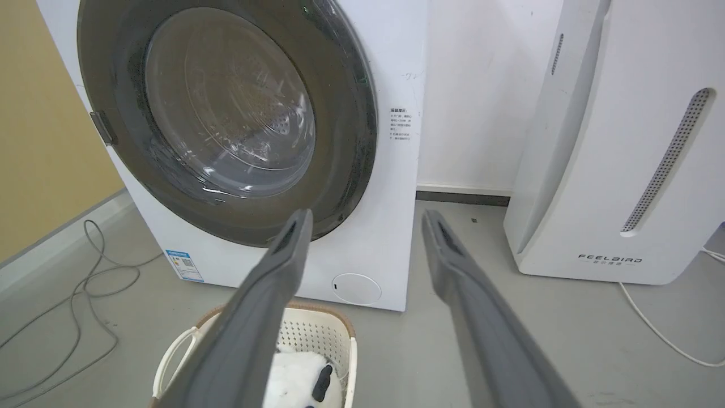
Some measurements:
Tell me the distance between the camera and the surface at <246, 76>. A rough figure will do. Approx. 44 cm.
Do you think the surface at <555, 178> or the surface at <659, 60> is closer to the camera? The surface at <659, 60>.
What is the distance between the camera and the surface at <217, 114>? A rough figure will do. Approx. 49 cm.
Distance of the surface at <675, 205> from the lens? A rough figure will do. Approx. 54 cm.
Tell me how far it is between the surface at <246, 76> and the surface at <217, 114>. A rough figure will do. Approx. 10 cm.
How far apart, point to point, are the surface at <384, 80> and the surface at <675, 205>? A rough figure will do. Approx. 65 cm.
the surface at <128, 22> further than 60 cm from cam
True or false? False.
